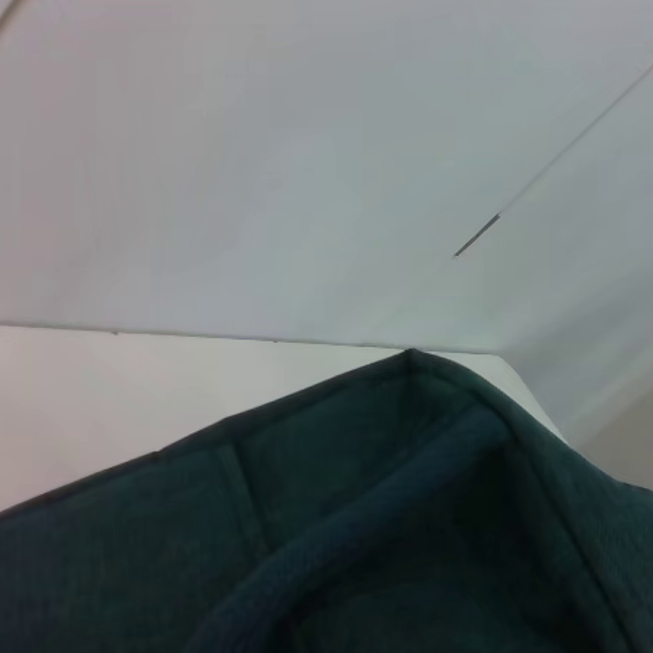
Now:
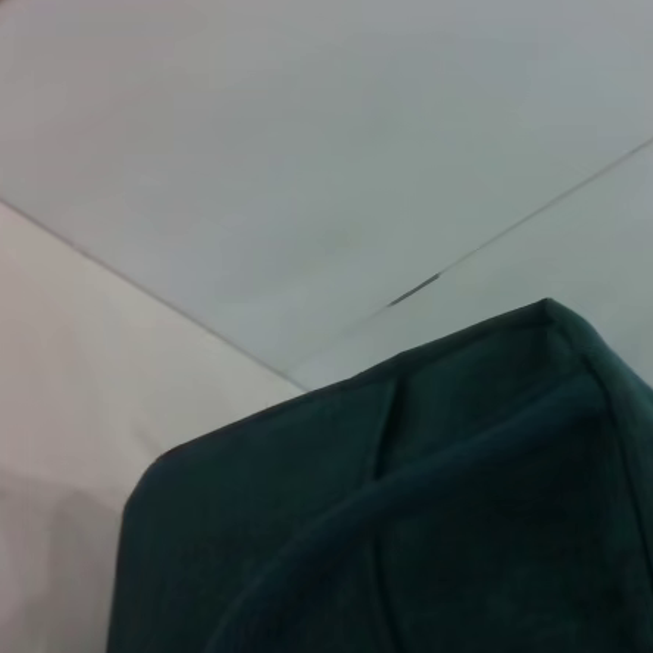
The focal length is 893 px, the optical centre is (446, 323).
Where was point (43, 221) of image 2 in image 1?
[52, 322]
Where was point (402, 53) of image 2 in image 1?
[377, 43]
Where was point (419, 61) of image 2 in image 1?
[401, 42]
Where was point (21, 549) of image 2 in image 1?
out of view
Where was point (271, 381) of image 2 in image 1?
[349, 360]
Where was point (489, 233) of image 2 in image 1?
[542, 161]
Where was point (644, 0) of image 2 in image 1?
out of view
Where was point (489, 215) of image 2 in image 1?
[537, 146]
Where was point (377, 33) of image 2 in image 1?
[338, 36]
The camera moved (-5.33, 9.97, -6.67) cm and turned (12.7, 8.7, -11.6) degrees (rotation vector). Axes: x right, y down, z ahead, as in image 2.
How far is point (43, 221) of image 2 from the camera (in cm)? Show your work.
Match in image 1: (52, 322)
Lens distortion: small
Without the rotation = (52, 322) rotated by (-12.7, -8.7, 11.6) degrees = (-142, 427)
Parallax in y = 427 - 221 = 206 px
Pixels from centre = 427 - 323 = 104 px
Depth = (focal length × move down - pixels from centre × move ahead) / parallax = (893 × 9.97 - 104 × (-6.67)) / 206 = (8903.21 - (-693.68)) / 206 = 9596.89 / 206 = 46.6 cm
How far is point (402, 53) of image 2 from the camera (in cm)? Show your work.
Match in image 1: (377, 43)
Lens distortion: small
Without the rotation = (377, 43) rotated by (-12.7, -8.7, 11.6) degrees = (282, 224)
Parallax in y = 224 - 53 = 171 px
Pixels from centre = 224 - 323 = -99 px
Depth = (focal length × move down - pixels from centre × move ahead) / parallax = (893 × 9.97 - (-99) × (-6.67)) / 171 = (8903.21 - 660.33) / 171 = 8242.88 / 171 = 48.2 cm
